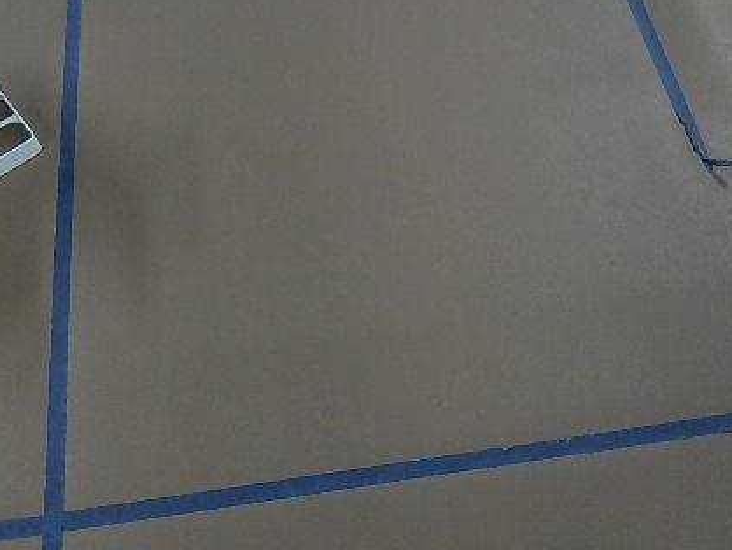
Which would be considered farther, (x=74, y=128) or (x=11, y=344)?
(x=74, y=128)

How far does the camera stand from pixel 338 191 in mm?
506

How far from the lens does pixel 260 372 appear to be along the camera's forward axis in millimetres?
450

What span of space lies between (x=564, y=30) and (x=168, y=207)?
0.297m

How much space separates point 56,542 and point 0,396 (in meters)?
0.088

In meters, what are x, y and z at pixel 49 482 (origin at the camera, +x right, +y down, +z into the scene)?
(-0.163, 0.107, 0.422)

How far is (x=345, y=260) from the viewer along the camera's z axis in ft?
1.584

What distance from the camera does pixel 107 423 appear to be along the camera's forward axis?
0.437 m

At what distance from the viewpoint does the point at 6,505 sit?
1.368 ft

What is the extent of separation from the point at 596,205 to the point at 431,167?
104 millimetres

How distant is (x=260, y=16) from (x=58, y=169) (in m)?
0.176

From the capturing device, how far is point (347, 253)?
48.5cm

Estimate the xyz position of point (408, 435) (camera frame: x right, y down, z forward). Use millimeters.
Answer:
(23, 85, 432)

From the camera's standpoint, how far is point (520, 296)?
0.470m

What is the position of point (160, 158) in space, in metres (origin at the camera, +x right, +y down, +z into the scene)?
(-0.130, -0.074, 0.518)

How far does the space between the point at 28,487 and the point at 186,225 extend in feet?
0.560

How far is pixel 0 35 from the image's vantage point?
1.862 feet

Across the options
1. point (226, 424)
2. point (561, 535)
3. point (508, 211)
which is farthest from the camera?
point (508, 211)

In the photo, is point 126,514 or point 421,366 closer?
point 126,514

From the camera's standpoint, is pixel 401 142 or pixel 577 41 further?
pixel 577 41

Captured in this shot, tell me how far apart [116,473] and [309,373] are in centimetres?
11.2

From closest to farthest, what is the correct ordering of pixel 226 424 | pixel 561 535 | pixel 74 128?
pixel 561 535 → pixel 226 424 → pixel 74 128

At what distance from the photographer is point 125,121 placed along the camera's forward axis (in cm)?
53.2
